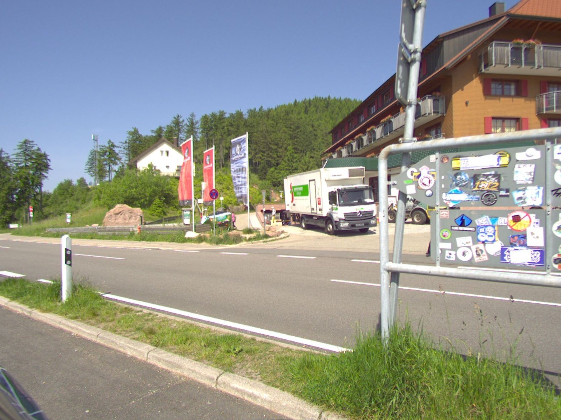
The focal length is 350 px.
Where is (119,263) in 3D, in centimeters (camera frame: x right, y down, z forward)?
(-539, 174, 1180)

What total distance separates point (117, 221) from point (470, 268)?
111ft

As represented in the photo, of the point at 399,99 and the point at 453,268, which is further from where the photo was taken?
the point at 453,268

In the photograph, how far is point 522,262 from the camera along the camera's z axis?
32.4ft

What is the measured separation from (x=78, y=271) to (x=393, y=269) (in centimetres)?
880

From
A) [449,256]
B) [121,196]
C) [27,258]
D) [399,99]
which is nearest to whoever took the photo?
[399,99]

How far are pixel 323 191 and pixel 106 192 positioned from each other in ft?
108

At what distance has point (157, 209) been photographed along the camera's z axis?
42622 mm

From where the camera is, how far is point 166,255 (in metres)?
14.8

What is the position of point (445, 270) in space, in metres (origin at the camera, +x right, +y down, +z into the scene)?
(4.19, 1.50, 8.81)

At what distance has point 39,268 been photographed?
1088 centimetres

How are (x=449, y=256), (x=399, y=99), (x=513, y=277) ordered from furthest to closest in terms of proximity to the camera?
(x=449, y=256) > (x=513, y=277) > (x=399, y=99)

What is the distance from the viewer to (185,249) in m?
18.3

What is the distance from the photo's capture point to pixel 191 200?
2103 cm

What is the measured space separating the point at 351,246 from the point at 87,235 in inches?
903

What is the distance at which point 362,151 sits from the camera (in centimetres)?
4169

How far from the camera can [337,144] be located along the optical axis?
169 feet

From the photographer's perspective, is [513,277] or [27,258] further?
[27,258]

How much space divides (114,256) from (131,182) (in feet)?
100

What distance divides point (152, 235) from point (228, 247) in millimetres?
7352

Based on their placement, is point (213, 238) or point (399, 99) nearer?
point (399, 99)

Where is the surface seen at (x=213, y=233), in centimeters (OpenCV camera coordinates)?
(-404, 141, 2123)

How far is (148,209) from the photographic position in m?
43.5
